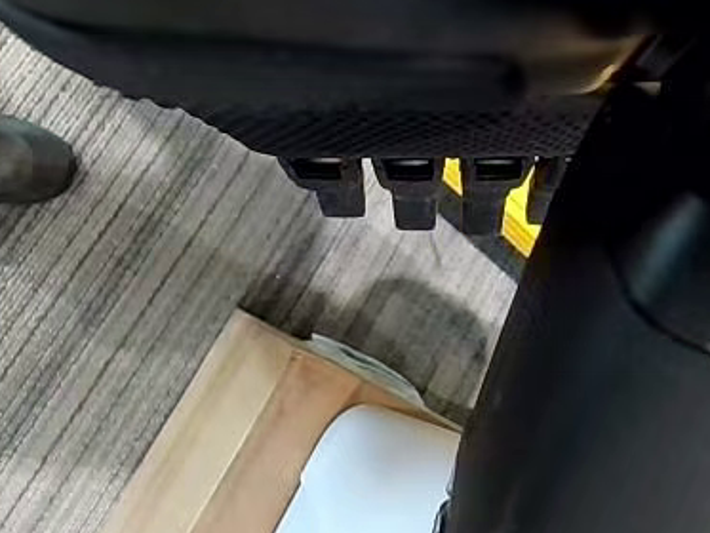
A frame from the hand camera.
Query: Which object has the greater depth, the spot at pixel 158,257 or the spot at pixel 126,35?
Result: spot at pixel 158,257
Query: How far off is the spot at pixel 701,511 from whoever took this picture? [cm]
Result: 7.1
Query: Tell me the distance from the viewpoint to the spot at pixel 69,318. [cm]
Result: 51.8
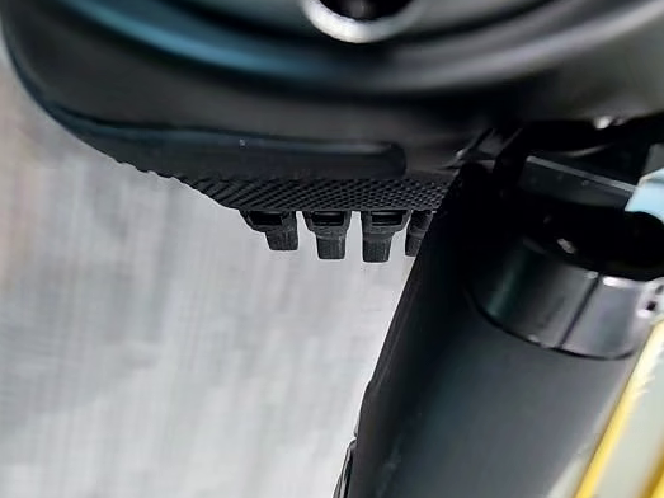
Query: Which object has the greater depth, the spot at pixel 102,389 or the spot at pixel 587,428?
Result: spot at pixel 102,389
Query: How far off is the spot at pixel 83,469 from whoever took this picture? [cm]
Result: 69.7
Query: Tell me the distance from the viewpoint to the spot at pixel 376,245. [cm]
Result: 17.6
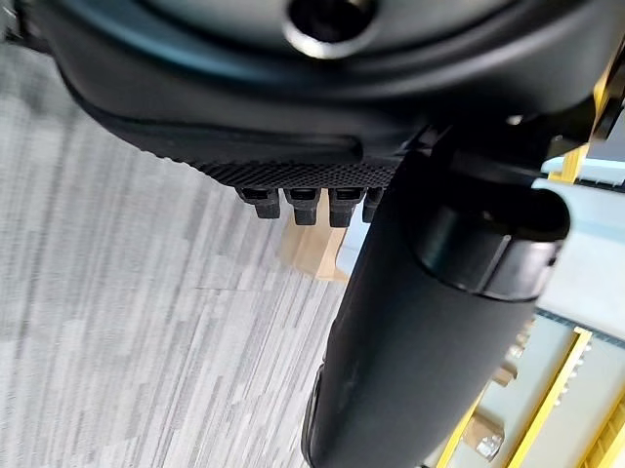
Query: Which object has the greater depth, the spot at pixel 230,156 or the spot at pixel 176,388?
Result: spot at pixel 176,388
Query: How far off is the spot at pixel 238,221 from whoever took this picture? [cm]
Result: 83.7
Query: Tell me the distance from the viewpoint to the spot at pixel 354,371. [cm]
Result: 7.7
